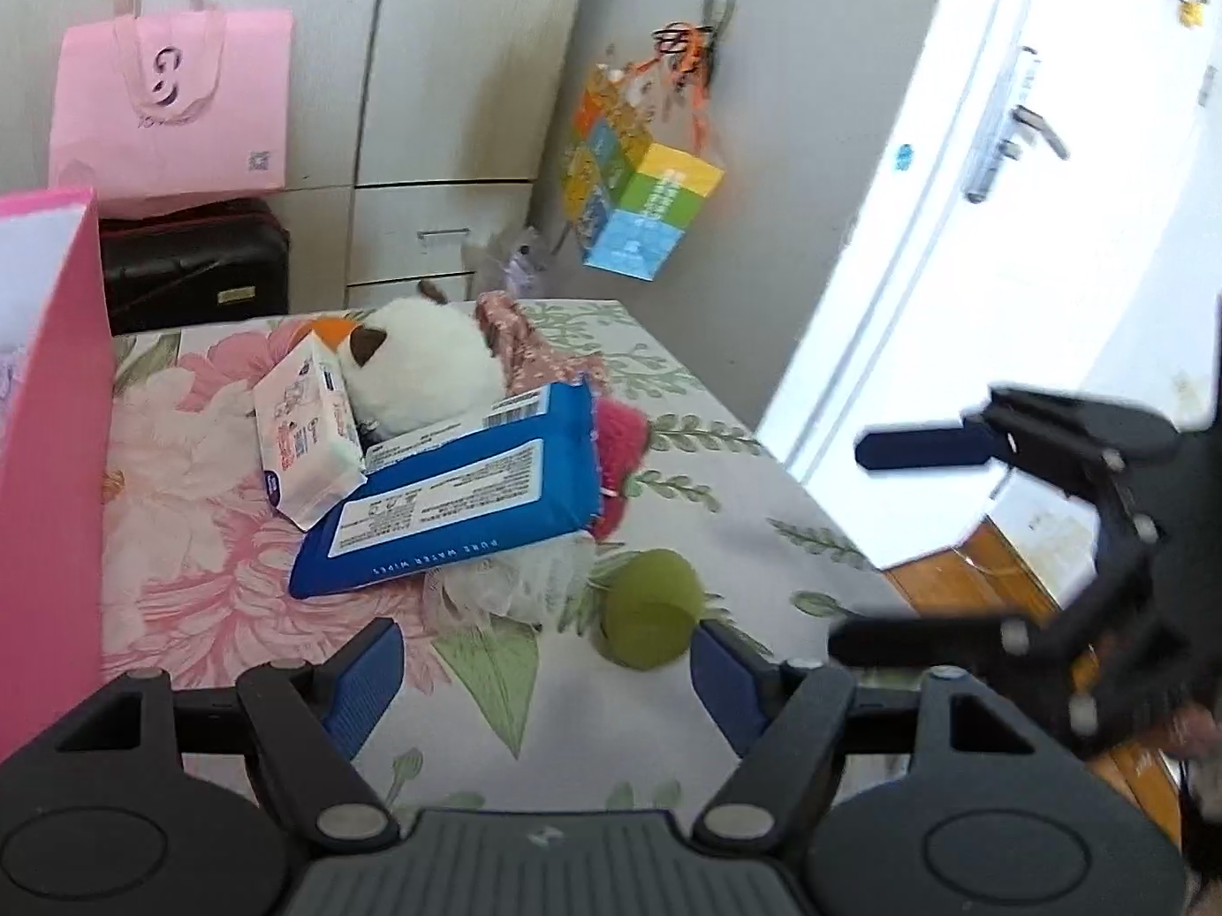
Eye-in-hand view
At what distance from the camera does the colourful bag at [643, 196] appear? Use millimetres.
737 mm
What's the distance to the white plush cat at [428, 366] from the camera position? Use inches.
11.2 in
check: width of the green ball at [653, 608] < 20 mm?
No
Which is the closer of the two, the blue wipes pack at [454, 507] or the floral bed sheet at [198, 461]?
The blue wipes pack
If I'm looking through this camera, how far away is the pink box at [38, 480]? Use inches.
6.2 in
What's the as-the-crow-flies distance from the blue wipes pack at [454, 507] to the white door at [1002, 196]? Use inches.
31.9 in
